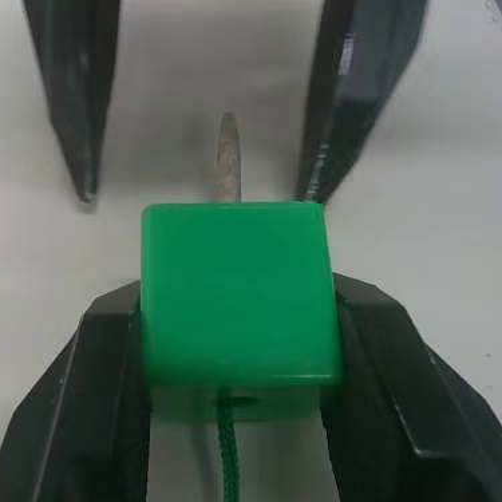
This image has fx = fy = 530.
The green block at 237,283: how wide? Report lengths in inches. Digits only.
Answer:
1.1
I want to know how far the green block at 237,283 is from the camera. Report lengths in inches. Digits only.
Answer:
3.0
